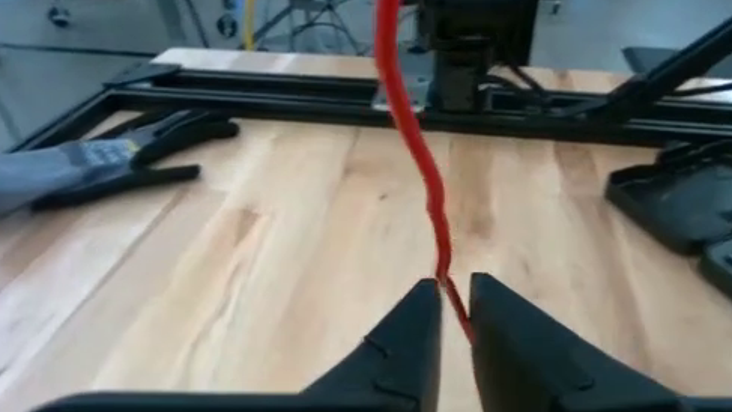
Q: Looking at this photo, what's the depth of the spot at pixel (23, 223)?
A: It's 40.3 cm away.
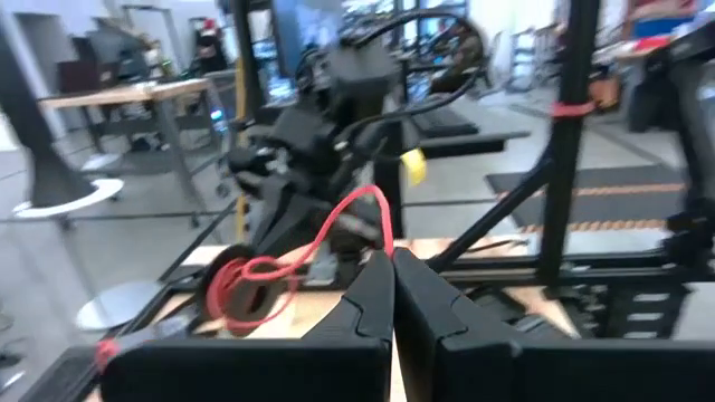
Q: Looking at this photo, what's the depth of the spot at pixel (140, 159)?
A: It's 324.6 cm away.
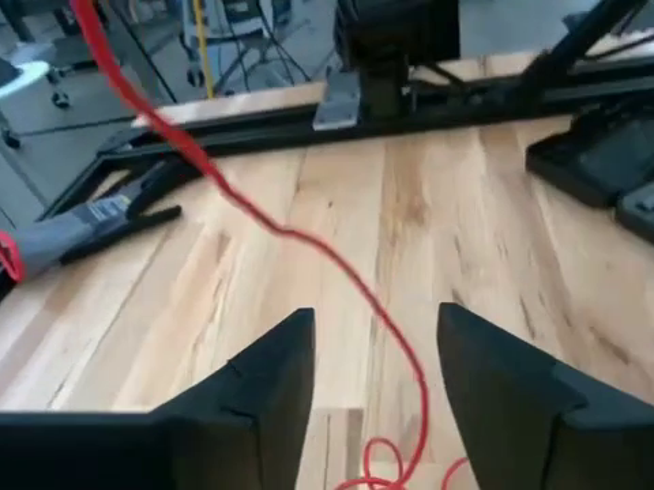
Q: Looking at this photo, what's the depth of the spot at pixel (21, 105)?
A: It's 372.7 cm away.
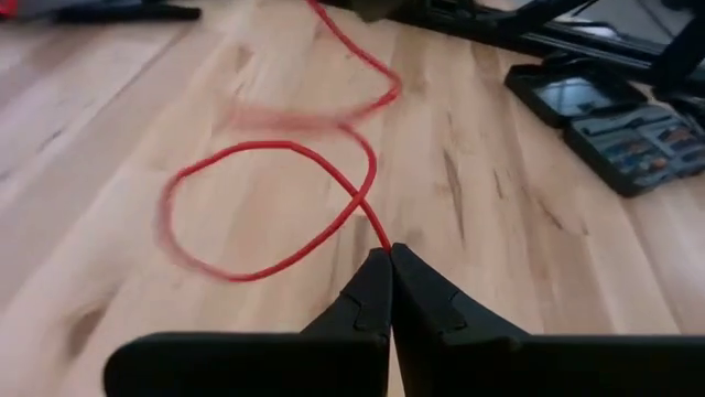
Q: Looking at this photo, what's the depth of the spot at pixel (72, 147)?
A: It's 24.9 cm away.
